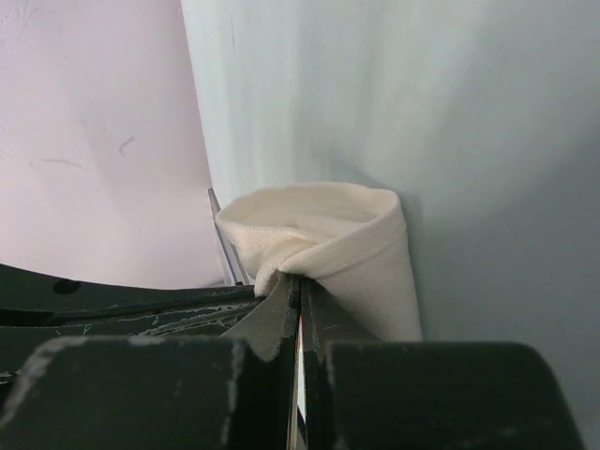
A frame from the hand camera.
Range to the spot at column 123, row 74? 0.490 m
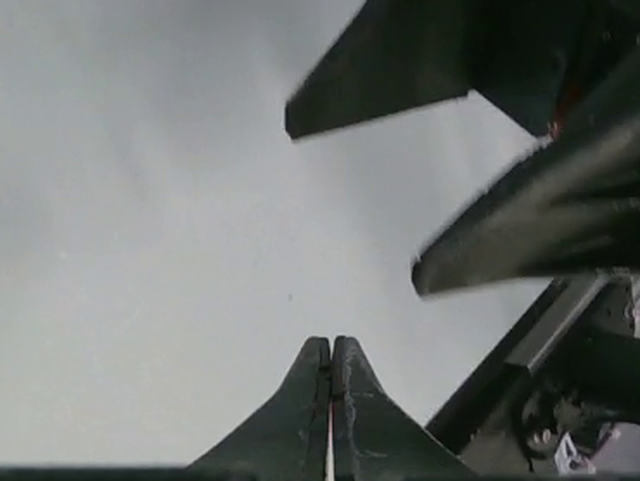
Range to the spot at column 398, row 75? 0.233 m
